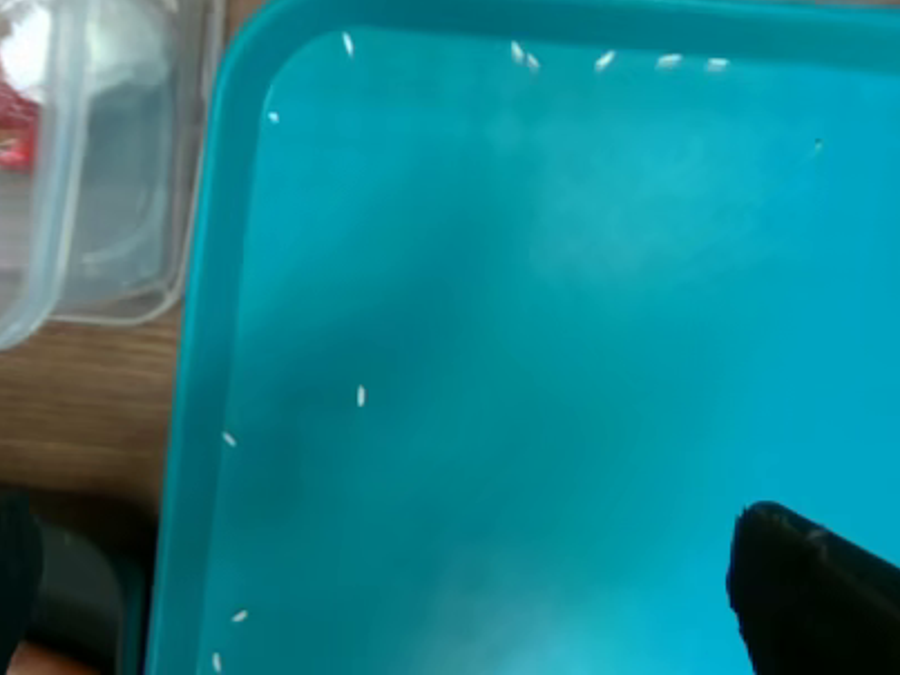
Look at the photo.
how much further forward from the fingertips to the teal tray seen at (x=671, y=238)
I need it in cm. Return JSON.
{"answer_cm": 14.9}

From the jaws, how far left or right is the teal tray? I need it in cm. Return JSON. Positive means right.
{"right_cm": 9.4}

